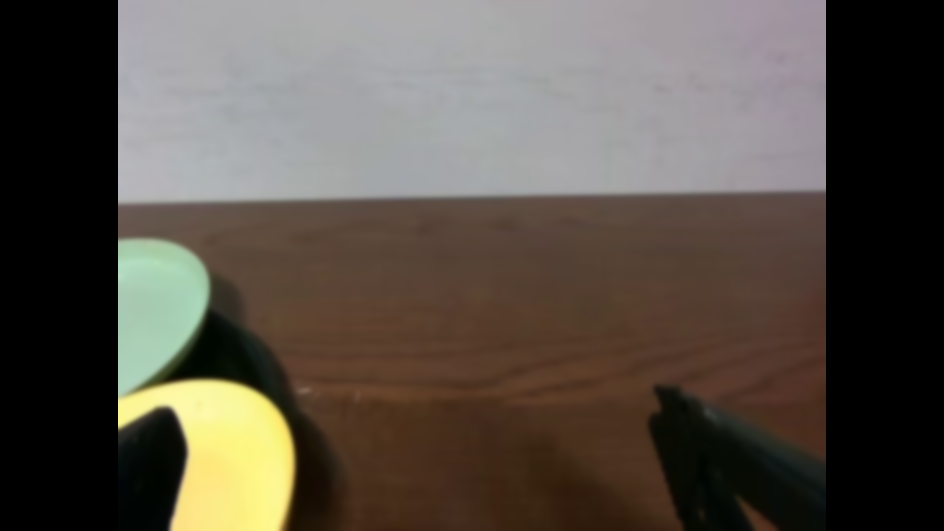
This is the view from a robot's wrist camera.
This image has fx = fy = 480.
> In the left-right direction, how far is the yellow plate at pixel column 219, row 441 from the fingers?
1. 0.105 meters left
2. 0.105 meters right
1
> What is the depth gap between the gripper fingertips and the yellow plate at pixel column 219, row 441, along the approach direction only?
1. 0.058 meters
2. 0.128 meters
2
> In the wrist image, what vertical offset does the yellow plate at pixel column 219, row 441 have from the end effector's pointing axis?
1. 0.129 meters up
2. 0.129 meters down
2
